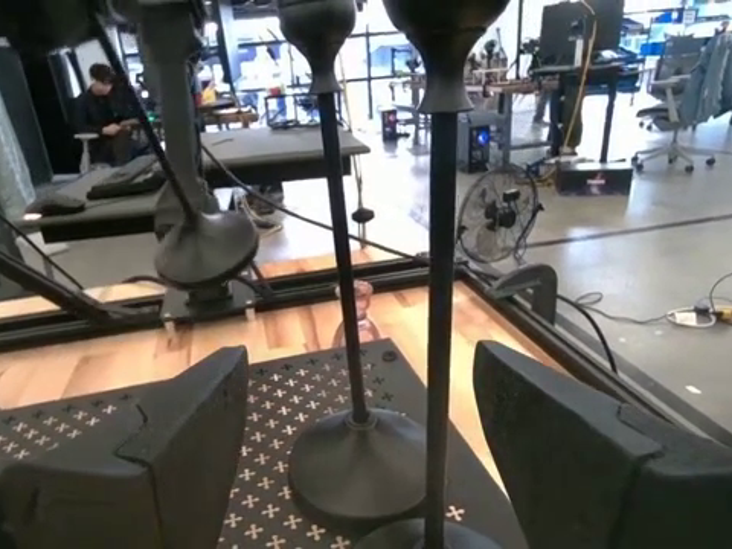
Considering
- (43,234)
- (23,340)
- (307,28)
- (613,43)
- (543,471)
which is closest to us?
(543,471)

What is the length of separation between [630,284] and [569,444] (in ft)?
9.908

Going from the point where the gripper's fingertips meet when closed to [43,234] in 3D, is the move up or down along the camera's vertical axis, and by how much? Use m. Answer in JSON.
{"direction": "up", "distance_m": 0.107}

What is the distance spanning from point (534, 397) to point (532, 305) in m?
0.611

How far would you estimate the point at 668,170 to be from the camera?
4.826m

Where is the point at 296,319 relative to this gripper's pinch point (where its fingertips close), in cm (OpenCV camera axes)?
(-9.4, 4.1, 54.9)

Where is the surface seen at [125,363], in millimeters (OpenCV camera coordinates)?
(-293, 109, 574)

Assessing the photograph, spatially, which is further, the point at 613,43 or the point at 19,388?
the point at 613,43

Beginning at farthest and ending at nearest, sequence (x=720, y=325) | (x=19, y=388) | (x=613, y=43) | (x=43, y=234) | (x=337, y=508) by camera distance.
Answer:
(x=613, y=43) → (x=720, y=325) → (x=43, y=234) → (x=19, y=388) → (x=337, y=508)

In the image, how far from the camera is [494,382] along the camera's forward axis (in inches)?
3.88

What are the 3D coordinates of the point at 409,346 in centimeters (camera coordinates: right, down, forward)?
(4.9, 8.5, 58.8)

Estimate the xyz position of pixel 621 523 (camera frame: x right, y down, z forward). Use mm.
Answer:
(33, 32, 66)

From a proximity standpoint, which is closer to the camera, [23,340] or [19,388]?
[19,388]

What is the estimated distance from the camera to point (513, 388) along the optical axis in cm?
9.1

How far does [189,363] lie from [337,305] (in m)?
0.218

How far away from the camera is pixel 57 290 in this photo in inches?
23.81

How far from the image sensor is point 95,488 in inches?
1.71

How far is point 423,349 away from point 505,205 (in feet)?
8.212

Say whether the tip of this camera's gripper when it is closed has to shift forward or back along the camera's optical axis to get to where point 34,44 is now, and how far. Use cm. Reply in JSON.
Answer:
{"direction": "forward", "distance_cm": 11.3}

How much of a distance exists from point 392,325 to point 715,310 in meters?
2.406

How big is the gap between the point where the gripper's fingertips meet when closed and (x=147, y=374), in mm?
520

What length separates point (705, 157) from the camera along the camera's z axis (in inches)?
199.52

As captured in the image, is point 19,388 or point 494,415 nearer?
point 494,415

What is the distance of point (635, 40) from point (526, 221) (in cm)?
328.3

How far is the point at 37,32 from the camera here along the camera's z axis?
0.711 feet

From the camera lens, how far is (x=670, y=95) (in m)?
4.949

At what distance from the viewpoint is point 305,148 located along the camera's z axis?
110.6 cm
